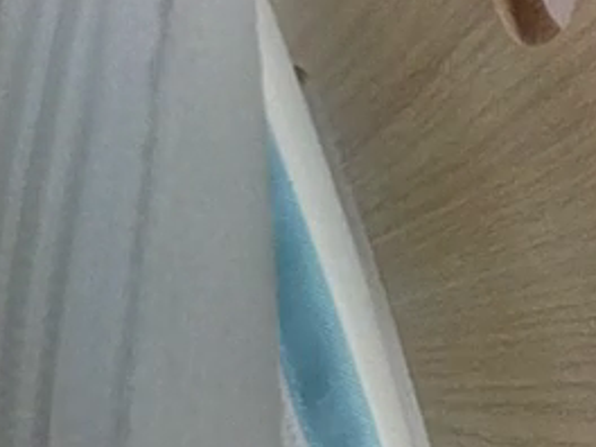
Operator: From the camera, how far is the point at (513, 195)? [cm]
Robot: Approximately 17.3 centimetres.
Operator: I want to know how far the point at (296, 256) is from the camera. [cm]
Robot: That's 19.5 centimetres.
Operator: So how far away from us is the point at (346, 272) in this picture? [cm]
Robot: About 20.4 centimetres.
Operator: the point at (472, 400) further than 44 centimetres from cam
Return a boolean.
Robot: false
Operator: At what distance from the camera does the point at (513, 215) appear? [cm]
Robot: That's 17.4 centimetres.
